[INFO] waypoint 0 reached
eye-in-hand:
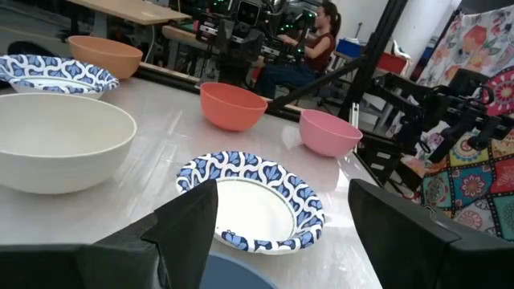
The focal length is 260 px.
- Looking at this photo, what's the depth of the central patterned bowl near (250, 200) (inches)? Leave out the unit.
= 13.6
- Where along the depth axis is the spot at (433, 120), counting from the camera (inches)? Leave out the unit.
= 28.3
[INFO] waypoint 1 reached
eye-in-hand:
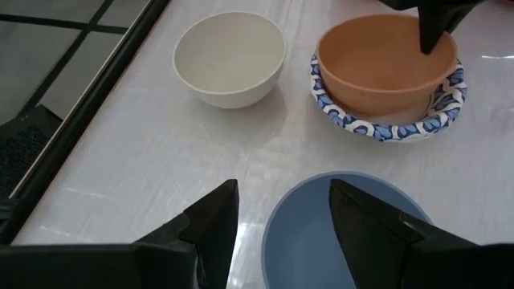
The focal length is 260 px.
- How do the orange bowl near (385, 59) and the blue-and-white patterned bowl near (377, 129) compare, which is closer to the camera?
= blue-and-white patterned bowl
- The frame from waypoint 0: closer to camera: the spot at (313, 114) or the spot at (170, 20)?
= spot at (313, 114)
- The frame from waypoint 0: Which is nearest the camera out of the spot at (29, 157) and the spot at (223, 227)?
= spot at (29, 157)
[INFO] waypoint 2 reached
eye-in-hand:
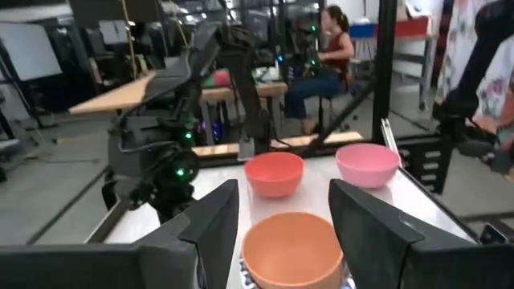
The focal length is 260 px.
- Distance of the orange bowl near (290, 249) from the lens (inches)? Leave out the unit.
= 17.5
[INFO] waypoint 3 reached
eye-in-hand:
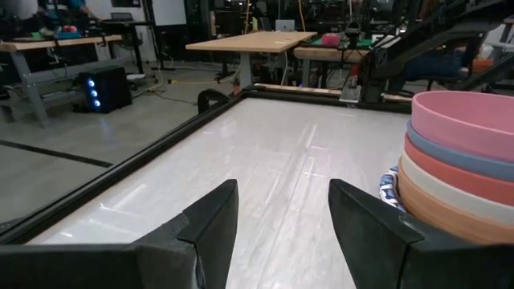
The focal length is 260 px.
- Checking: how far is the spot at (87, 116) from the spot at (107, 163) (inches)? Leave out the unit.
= 44.1
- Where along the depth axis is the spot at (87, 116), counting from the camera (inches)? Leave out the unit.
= 98.6
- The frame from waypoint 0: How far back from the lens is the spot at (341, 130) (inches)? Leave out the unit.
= 24.9
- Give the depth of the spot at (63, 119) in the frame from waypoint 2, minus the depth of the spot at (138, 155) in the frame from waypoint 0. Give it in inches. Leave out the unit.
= 115.6
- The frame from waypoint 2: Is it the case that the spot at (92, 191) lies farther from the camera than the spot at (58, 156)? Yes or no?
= no
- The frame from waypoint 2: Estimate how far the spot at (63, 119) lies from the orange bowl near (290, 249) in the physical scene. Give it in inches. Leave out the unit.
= 153.2
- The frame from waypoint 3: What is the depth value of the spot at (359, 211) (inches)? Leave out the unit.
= 3.0
